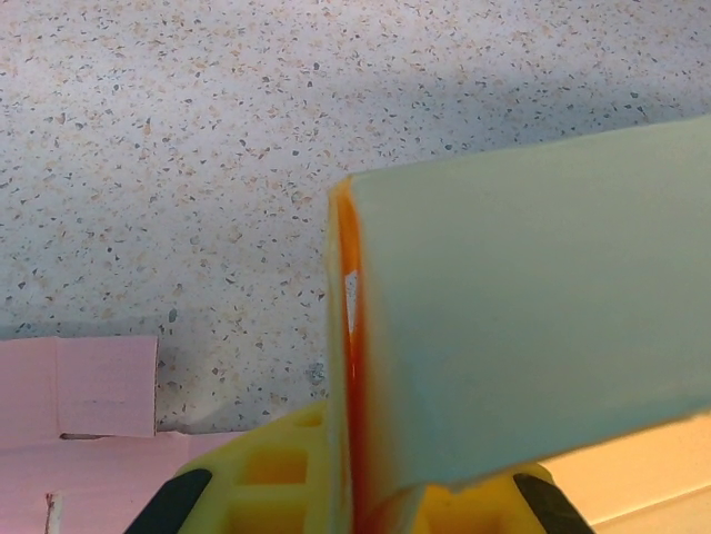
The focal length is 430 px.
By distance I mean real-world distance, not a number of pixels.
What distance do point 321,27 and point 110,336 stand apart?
18.4 centimetres

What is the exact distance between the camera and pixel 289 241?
19.1cm

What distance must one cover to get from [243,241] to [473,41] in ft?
0.54

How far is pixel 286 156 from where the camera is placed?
0.20 m

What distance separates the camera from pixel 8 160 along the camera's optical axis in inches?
7.67

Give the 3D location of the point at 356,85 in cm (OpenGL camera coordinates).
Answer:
(0.0, 9.2, -21.9)

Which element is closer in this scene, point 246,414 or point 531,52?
point 246,414

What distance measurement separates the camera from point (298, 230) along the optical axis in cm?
19.3

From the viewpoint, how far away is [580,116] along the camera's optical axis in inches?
8.77

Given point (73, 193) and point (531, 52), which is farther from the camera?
point (531, 52)

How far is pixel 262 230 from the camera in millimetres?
192

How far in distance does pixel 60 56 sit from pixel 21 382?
0.16m

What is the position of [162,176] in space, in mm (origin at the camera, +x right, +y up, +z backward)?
(-88, 41, -197)

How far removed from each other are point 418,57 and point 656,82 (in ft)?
0.43

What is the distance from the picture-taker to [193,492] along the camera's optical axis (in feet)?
0.19

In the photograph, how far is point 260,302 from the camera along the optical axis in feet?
0.60

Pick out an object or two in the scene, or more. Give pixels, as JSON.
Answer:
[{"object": "paper box", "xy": [522, 334]}]

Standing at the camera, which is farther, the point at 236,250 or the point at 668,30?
the point at 668,30
